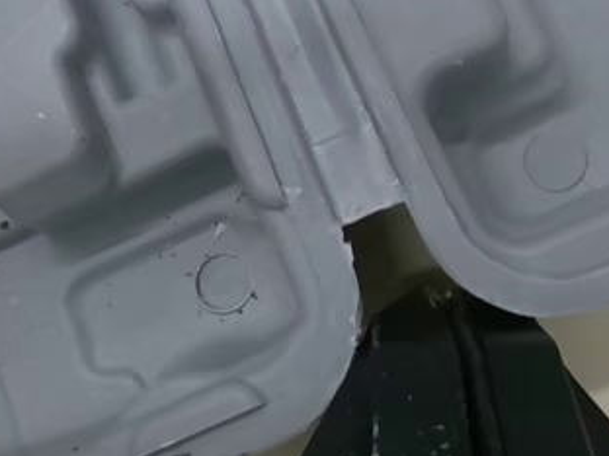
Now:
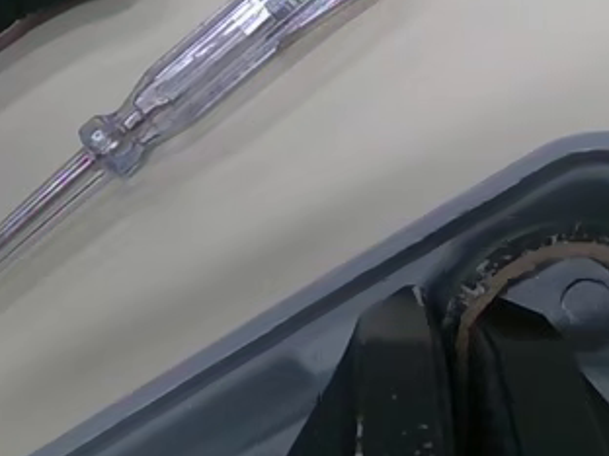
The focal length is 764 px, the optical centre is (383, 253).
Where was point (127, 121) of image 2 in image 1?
out of view
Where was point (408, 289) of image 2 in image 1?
moved
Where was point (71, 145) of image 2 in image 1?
out of view
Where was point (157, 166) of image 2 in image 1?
out of view
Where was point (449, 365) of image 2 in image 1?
on the gripper
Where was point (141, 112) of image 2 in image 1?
out of view
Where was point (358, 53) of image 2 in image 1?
out of view
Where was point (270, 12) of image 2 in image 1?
out of view
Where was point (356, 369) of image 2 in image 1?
on the gripper
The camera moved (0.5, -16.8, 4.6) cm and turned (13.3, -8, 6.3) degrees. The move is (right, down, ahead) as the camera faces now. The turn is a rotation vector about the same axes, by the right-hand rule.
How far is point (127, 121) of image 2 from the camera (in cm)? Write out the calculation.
Match in image 1: out of view, so can't triangulate
Depth by eye ≈ 14.6 cm
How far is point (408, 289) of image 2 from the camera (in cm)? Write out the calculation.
Match in image 1: it moved, so can't triangulate
Depth by eye ≈ 10.2 cm
